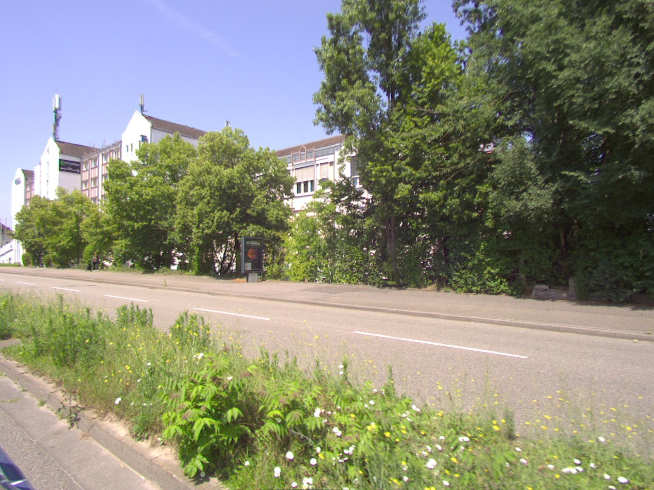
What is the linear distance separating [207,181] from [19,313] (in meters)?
16.5

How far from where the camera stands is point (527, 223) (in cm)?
1379

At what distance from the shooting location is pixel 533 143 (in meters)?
13.0

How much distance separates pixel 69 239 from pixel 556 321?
142 ft

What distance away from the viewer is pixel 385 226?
17.6 metres

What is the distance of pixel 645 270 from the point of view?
1196cm

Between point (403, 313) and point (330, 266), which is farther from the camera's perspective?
point (330, 266)

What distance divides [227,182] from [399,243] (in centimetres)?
1058

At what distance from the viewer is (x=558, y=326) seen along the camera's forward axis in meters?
9.25

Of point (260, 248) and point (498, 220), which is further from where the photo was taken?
point (260, 248)

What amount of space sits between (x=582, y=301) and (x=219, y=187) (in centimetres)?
1744

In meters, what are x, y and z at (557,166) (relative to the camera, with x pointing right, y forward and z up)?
(7.01, 12.73, 2.31)

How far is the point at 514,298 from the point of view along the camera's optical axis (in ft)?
45.5

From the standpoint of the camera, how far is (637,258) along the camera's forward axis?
12.0 metres

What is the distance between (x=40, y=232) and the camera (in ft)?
151

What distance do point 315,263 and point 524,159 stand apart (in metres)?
10.6

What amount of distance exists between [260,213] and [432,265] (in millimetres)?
10630

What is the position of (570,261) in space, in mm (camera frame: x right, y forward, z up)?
(7902, 13640, -537)

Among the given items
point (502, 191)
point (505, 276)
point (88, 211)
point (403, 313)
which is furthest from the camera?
point (88, 211)

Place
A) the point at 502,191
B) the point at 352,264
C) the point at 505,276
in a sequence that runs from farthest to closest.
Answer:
the point at 352,264 → the point at 505,276 → the point at 502,191

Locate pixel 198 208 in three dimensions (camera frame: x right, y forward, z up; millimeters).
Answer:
(-7264, 22595, 2004)

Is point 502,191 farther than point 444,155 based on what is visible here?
No

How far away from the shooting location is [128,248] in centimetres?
2924
